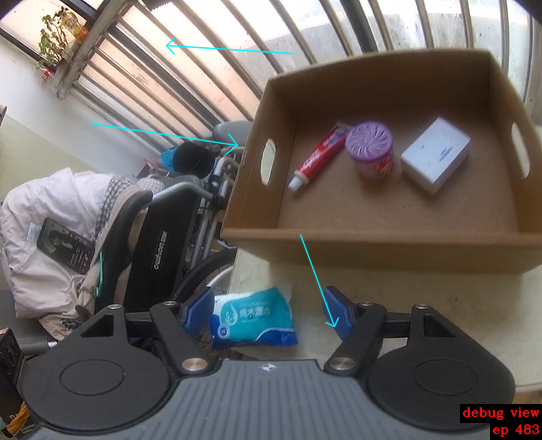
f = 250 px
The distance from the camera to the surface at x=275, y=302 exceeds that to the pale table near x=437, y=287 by 8 cm.
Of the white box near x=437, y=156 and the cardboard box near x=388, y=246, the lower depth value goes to the cardboard box.
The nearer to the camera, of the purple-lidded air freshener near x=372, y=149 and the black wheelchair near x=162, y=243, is the purple-lidded air freshener.
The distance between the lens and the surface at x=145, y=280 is 51 cm.
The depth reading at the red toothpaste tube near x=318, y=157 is 38 cm.
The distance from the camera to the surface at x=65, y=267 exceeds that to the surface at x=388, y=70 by 14 cm.
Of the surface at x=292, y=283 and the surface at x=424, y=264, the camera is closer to the surface at x=424, y=264.
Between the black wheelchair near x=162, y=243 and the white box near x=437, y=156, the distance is 56 cm.
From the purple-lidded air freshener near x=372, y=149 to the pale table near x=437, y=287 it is 19 cm.
